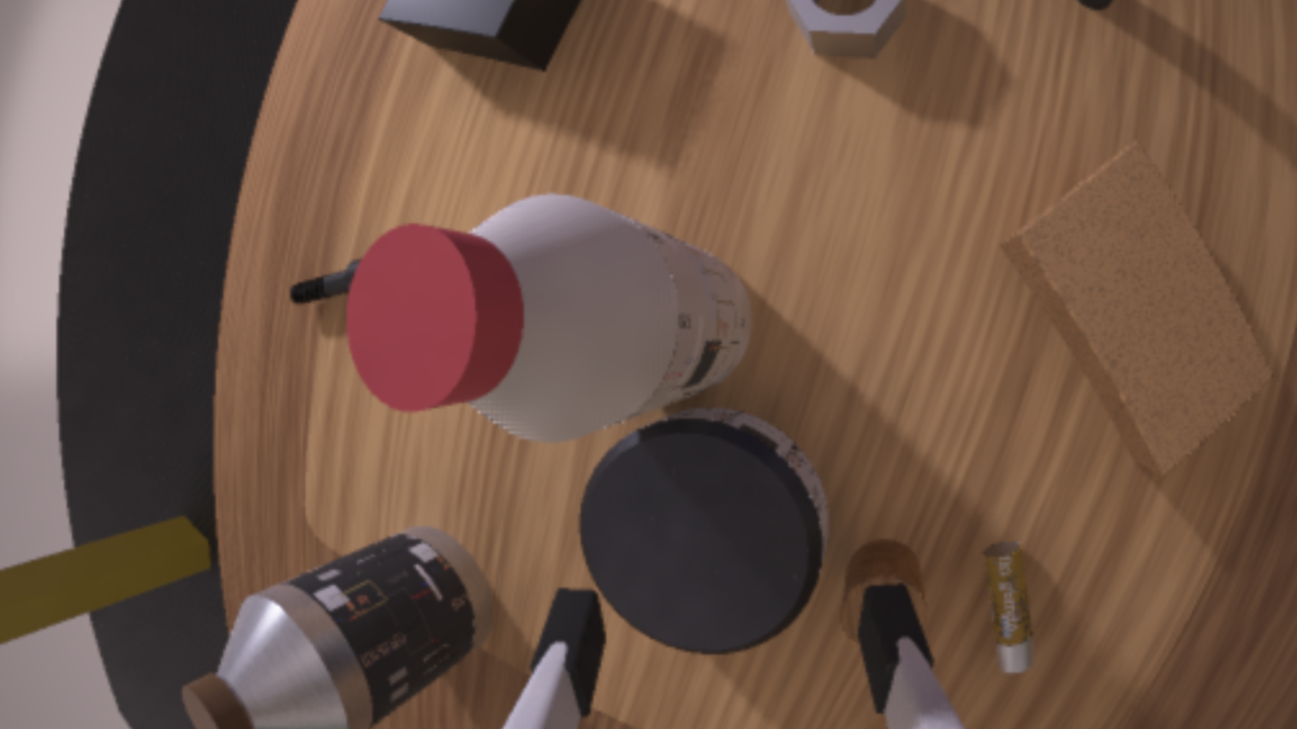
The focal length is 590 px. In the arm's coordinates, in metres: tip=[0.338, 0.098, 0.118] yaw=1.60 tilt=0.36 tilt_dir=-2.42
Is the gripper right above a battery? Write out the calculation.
Battery: at (1010, 607)
Spot straight below the gripper: (760, 561)
Error right in the picture ~ 0.087 m
Error up in the picture ~ -0.025 m
Picture right, in the arm's axes = (cos(yaw), sin(yaw)) = (cos(1.60), sin(1.60)) = (-0.029, 1.000)
Picture up, in the arm's axes = (-sin(yaw), cos(yaw)) = (-1.000, -0.029)
Move = error right * picture right + error up * picture up = 0.087 * (-0.029, 1.000) + (-0.025) * (-1.000, -0.029) = (0.022, 0.088) m
Target = tip + move = (0.338, 0.098) + (0.022, 0.088) = (0.360, 0.186) m
Length of the move = sqrt(0.022**2 + 0.088**2) = 0.091 m
Lined up (within 0.02 m)? 0.091 >= 0.02, so no
